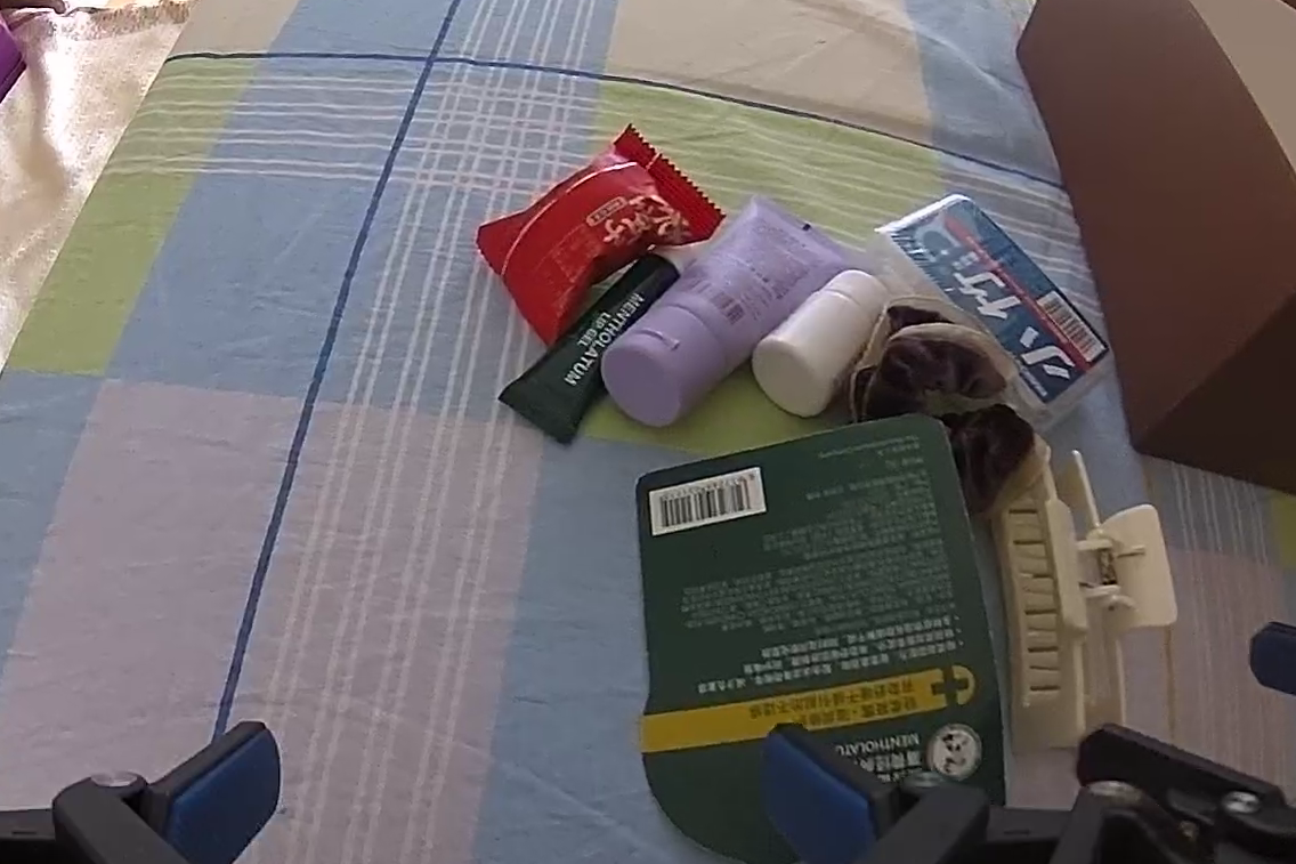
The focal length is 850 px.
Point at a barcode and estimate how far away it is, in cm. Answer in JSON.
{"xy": [719, 498], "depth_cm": 23.0}
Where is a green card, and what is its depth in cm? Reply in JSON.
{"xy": [808, 575], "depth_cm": 21.1}
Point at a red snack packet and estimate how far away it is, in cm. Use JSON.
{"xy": [630, 204], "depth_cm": 24.3}
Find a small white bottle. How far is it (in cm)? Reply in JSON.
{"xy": [808, 354], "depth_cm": 23.2}
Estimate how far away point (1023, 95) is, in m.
0.33
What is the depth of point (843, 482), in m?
0.21
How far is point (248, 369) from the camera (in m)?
0.26
